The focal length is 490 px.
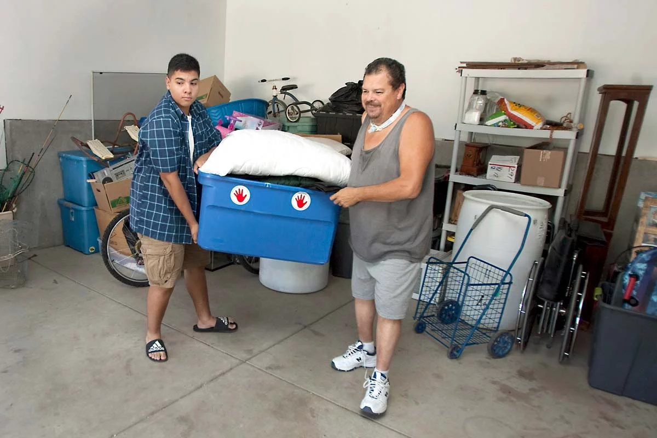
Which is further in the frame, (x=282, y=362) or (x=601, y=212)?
(x=601, y=212)

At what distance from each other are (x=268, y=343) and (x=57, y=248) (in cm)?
235

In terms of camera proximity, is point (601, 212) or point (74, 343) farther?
point (601, 212)

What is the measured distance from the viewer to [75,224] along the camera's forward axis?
154 inches

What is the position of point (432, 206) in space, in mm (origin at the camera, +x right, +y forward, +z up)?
(451, 2113, 56)

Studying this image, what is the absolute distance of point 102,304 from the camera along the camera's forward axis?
3070 millimetres

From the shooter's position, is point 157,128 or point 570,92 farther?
point 570,92

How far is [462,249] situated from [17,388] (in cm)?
250

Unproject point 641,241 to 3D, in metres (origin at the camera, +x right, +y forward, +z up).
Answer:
(1.94, 3.02, -0.14)

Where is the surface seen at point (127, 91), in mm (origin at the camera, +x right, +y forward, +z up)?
(-1780, 4312, 1129)

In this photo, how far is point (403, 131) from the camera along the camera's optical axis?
197 centimetres

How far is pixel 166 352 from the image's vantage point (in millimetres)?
2508

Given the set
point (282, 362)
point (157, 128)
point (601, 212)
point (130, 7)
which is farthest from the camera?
point (130, 7)

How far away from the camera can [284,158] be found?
220 centimetres

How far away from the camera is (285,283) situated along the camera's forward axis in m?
3.44

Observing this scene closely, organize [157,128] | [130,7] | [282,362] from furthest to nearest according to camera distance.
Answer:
[130,7] → [282,362] → [157,128]

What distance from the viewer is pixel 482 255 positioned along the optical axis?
2.97 metres

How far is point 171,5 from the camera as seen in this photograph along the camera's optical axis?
4.50m

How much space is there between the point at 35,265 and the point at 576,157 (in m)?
4.06

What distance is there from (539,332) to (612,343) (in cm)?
46

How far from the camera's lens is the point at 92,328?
2762mm

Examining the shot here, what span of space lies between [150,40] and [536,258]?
12.2 feet

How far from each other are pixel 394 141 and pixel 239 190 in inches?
28.5
